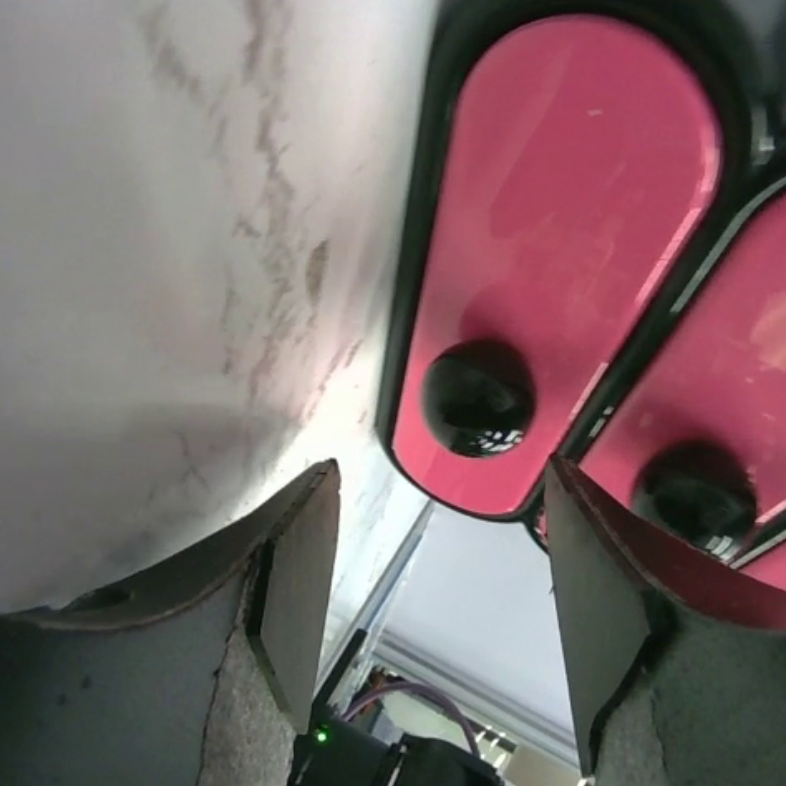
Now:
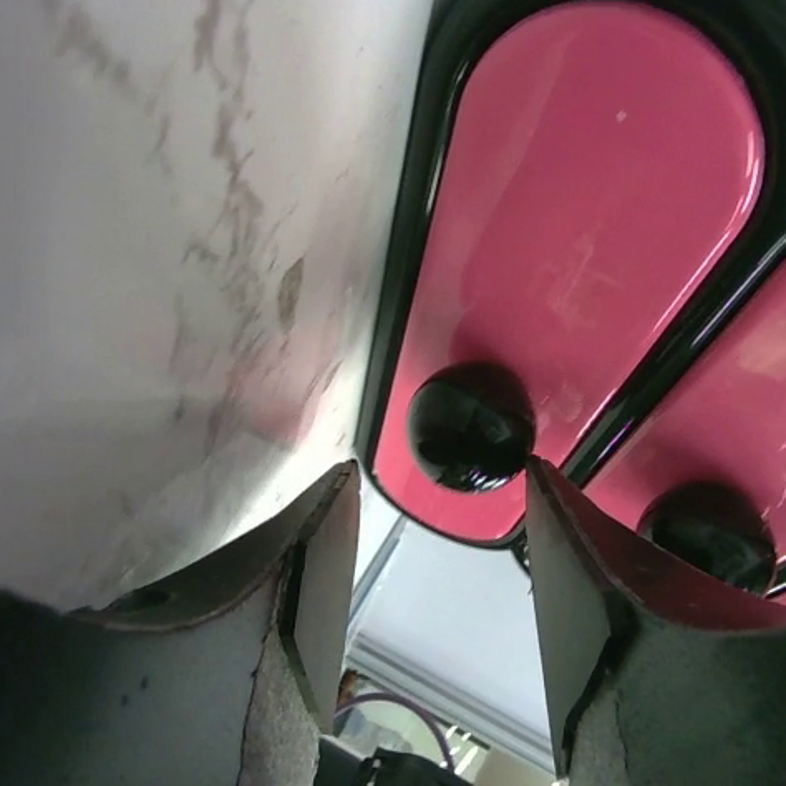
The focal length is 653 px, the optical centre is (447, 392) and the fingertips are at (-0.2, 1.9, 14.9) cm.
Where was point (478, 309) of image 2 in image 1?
[483, 290]
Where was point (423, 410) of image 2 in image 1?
[435, 384]
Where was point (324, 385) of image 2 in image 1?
[346, 361]
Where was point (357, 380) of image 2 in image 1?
[377, 357]
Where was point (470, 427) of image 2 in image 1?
[477, 398]
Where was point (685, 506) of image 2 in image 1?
[673, 462]
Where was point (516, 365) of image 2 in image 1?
[518, 341]
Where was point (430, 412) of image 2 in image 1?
[441, 385]
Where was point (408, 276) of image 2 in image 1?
[420, 261]
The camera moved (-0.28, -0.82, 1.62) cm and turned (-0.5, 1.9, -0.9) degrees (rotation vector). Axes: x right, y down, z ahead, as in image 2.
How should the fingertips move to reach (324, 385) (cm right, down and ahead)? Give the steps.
In image 1: (346, 361)
Lens distortion: small
With the camera's turn undone = (346, 361) rotated by (0.5, -1.9, 0.9) degrees = (324, 353)
Shift in y = 353 - 385 = -32 px
Pixels from centre = 353 - 392 = -39 px
Depth = (focal length · move down - pixels from centre · move ahead) / shift = (653 · (-0.82) - (-39) · 1.62) / (-32) = (-535.46 - (-63.18)) / (-32) = -472.28 / (-32) = 14.8 cm
Right of the camera = (x - centre x) · depth / focal length = (324 - 447) · 14.8 / 653 = -2.8 cm
Down from the camera = (y - centre y) · depth / focal length = (385 - 392) · 14.8 / 653 = -0.2 cm
Offset = (right, down, depth) - fingertips = (-2.8, -0.2, 14.8) - (-0.2, 1.9, 14.9) = (-2.6, -2.1, -0.1) cm
Would the fingertips close on that exact spot? maybe
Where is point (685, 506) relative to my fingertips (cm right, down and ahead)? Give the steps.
In image 1: (673, 462)
Lens distortion: small
With the camera's turn undone = (673, 462) rotated by (0.5, -1.9, 0.9) degrees = (648, 459)
Shift in y = 459 - 506 = -47 px
Pixels from centre = 459 - 392 = 67 px
Depth = (focal length · move down - pixels from centre · move ahead) / shift = (653 · (-0.82) - 67 · 1.62) / (-47) = (-535.46 - 108.54) / (-47) = -644 / (-47) = 13.7 cm
Right of the camera = (x - centre x) · depth / focal length = (685 - 447) · 13.7 / 653 = 5.0 cm
Down from the camera = (y - centre y) · depth / focal length = (506 - 392) · 13.7 / 653 = 2.4 cm
Offset = (right, down, depth) - fingertips = (5.0, 2.4, 13.7) - (-0.2, 1.9, 14.9) = (5.2, 0.5, -1.2) cm
Would the fingertips close on that exact spot? no
